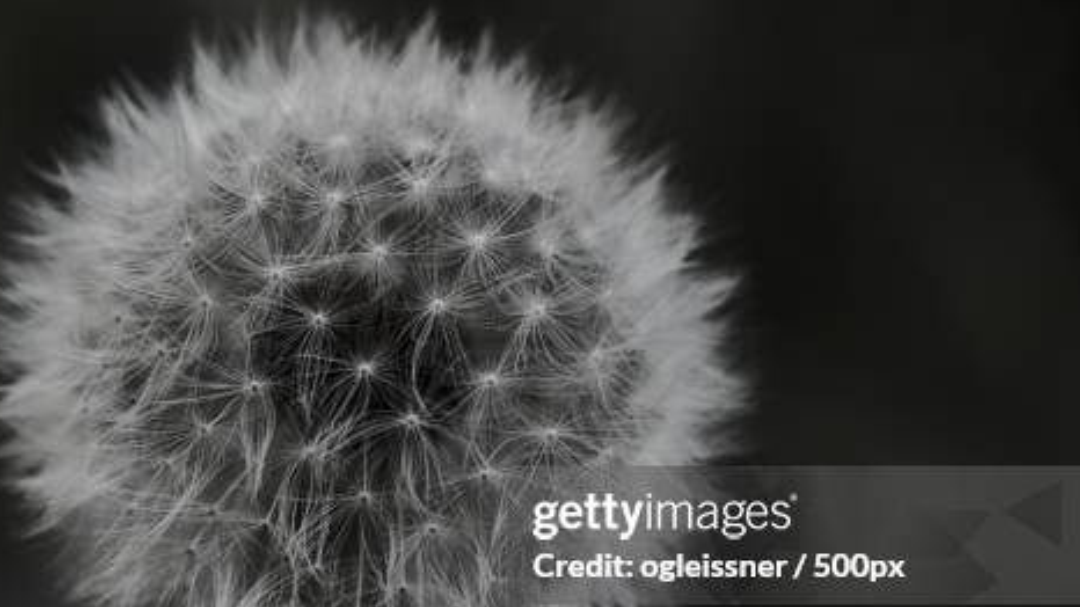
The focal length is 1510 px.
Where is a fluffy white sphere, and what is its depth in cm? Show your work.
Position in the image: (351, 364)
Edge pixels: (45, 524), (663, 198)
Size in pixels = √((663 - 45)² + (524 - 198)²) = 699 px
Physical size ≈ 4.2 cm
Depth = focal length · physical size / size in pixels = 1510 · 4.2 / 699 = 9.1 cm
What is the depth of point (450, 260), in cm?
8.7
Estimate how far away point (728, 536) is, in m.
0.100
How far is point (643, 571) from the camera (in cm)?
9.8
